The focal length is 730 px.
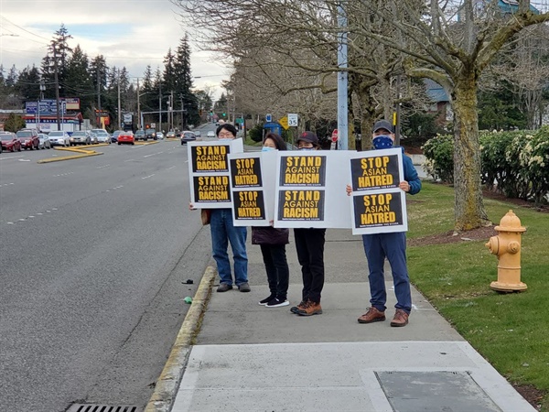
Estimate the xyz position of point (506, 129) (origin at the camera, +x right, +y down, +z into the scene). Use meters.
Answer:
(18.04, -5.94, 56.53)

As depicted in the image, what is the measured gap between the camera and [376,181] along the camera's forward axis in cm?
696

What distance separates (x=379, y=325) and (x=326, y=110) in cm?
3995

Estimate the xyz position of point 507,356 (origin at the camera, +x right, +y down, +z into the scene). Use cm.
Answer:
(183, 118, 572)

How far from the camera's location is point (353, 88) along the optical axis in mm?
21172

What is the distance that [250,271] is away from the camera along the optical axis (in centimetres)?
1026

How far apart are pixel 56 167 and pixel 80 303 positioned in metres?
30.0

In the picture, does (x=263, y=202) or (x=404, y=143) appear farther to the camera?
(x=404, y=143)

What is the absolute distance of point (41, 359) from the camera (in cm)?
622

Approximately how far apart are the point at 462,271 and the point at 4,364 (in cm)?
568

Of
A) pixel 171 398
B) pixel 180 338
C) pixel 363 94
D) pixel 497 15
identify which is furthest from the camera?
pixel 363 94

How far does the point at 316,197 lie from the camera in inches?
291

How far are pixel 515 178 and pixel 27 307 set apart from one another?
1554 centimetres

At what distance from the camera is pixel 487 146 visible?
72.6 ft

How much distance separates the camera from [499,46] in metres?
11.6

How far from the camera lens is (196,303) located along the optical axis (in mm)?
7969

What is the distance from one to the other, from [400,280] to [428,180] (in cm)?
2548

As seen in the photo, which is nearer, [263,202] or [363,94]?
[263,202]

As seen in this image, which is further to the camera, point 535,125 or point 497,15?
point 535,125

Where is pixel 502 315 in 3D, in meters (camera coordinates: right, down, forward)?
(2.17, 1.04, 6.92)

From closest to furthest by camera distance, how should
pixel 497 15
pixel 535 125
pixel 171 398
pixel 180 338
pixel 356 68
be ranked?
1. pixel 171 398
2. pixel 180 338
3. pixel 497 15
4. pixel 356 68
5. pixel 535 125

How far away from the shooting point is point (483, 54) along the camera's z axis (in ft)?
38.9

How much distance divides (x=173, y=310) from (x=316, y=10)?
10628mm
